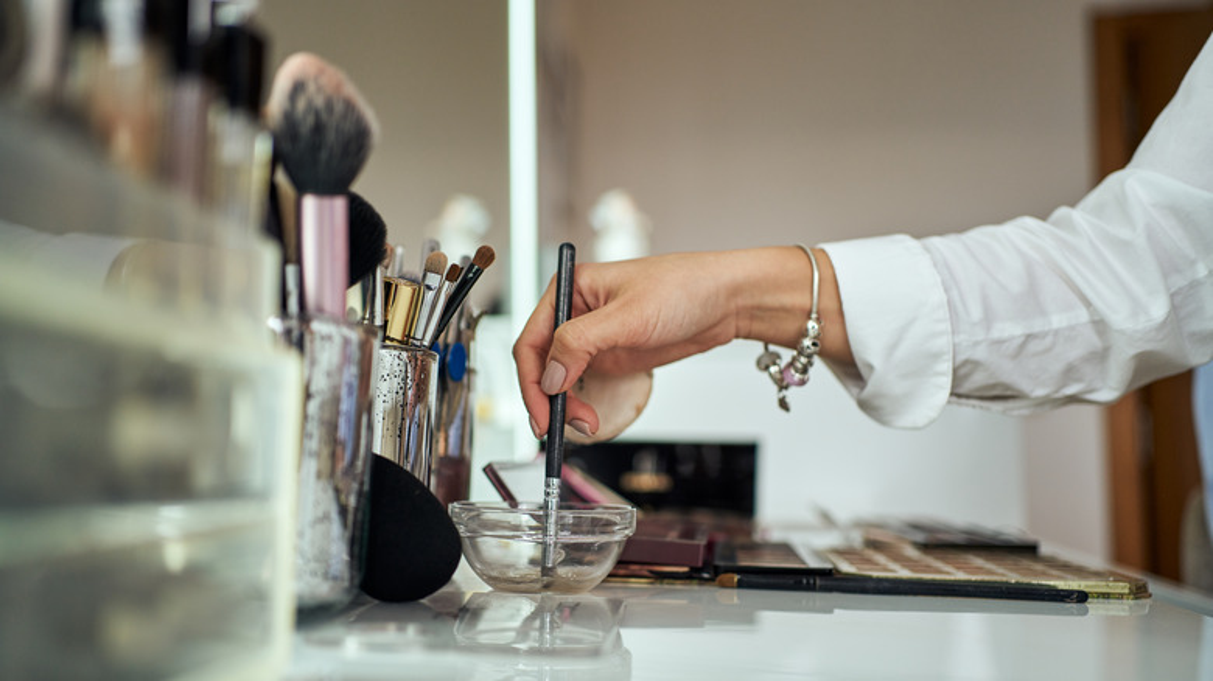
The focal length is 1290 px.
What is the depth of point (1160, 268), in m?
0.735
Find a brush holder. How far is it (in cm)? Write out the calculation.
Position in the image: (332, 457)
Edge pixels: (328, 607), (335, 321)
Size in the image = √((335 − 328)² + (607 − 321)²) = 286 px
Real size ≈ 11.0 cm
Depth = focal length × real size / size in the image = 1290 × 11.0 / 286 = 49.6 cm
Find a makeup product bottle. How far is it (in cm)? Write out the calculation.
Position in the image: (238, 125)
Edge pixels: (234, 24), (241, 229)
Size in the image = √((241 − 234)² + (229 − 24)²) = 205 px
Real size ≈ 7.7 cm
Depth = focal length × real size / size in the image = 1290 × 7.7 / 205 = 48.5 cm
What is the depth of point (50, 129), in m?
0.384
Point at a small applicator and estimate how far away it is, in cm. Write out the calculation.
Position in the image: (555, 422)
Edge pixels: (546, 580), (568, 244)
Size in the image = √((568 − 546)² + (580 − 244)²) = 337 px
Real size ≈ 16.6 cm
Depth = focal length × real size / size in the image = 1290 × 16.6 / 337 = 63.5 cm
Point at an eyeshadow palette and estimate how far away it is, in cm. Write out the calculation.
Position in the image: (985, 569)
Edge pixels: (823, 554), (1146, 585)
Size in the image = √((1146 − 823)² + (585 − 554)²) = 324 px
Real size ≈ 18.7 cm
Depth = focal length × real size / size in the image = 1290 × 18.7 / 324 = 74.5 cm
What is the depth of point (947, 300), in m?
0.748
